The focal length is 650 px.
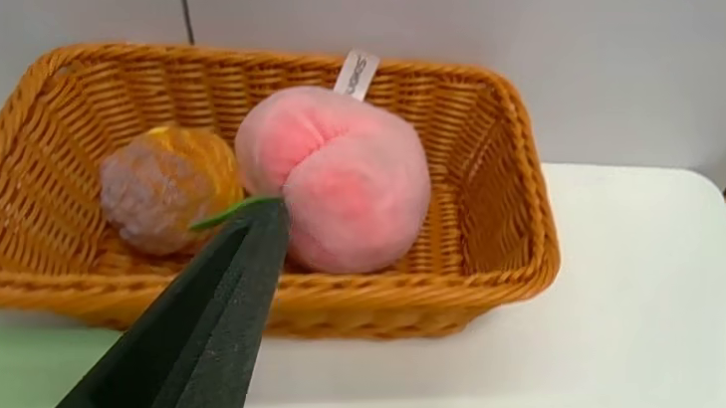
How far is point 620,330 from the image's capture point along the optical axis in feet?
1.325

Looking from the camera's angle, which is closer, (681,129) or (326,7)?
(326,7)

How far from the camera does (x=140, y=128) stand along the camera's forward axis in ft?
1.515

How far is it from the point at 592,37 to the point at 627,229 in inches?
5.76

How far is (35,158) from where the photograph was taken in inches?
15.59

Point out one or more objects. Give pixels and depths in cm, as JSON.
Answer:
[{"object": "brown round food", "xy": [165, 184], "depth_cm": 36.7}, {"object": "pink plush peach", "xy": [340, 174], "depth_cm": 35.3}]

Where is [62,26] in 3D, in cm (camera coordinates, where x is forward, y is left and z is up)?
(43.9, 17.9, 10.7)

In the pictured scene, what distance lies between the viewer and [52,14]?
43.4 cm

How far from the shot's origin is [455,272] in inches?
16.38

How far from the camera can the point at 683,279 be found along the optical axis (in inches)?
17.21

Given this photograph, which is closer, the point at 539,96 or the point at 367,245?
the point at 367,245

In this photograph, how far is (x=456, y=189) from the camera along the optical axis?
46.4cm

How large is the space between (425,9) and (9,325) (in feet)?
1.008

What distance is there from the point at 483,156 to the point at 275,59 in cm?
14.8

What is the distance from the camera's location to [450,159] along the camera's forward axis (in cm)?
46.4

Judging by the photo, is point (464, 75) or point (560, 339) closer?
point (560, 339)

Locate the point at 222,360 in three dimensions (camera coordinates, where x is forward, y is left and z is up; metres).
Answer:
(0.097, 0.020, -0.023)

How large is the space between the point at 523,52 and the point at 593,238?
0.475 feet
